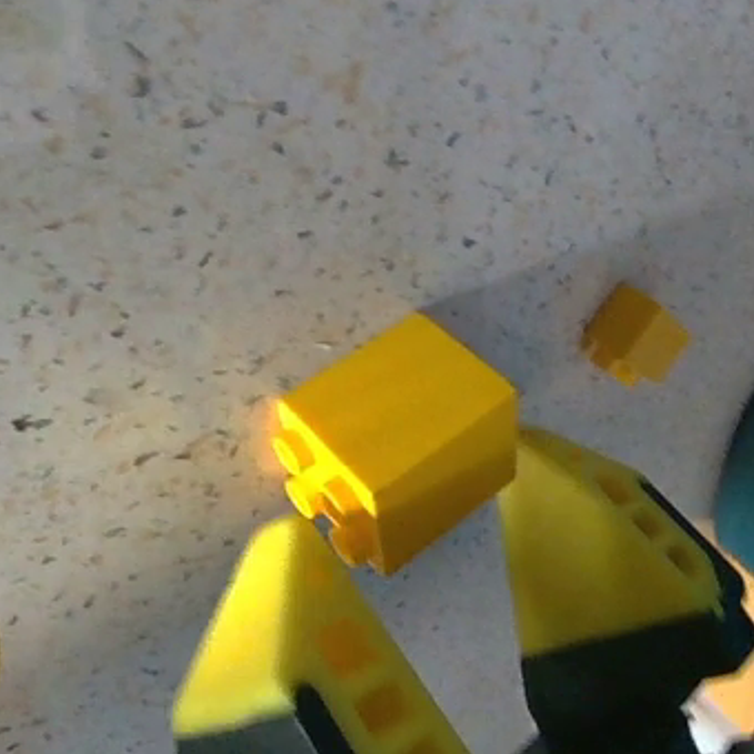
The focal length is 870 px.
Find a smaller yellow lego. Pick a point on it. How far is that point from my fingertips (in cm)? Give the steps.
Where the fingertips would meet: at (415, 622), depth ≈ 9.3 cm
Smaller yellow lego: at (635, 333), depth ≈ 24.3 cm
Ahead = object depth - fingertip depth = 24.3 - 9.3 = 15.0 cm
Right of the fingertips ≈ 6.4 cm
Down from the fingertips ≈ -2.6 cm
Total distance = √(ahead² + right² + down²) = √(15.0² + 6.4² + (-2.6)²) = 16.5 cm
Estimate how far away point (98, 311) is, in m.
0.14
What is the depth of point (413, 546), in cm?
17.8
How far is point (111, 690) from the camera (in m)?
0.19
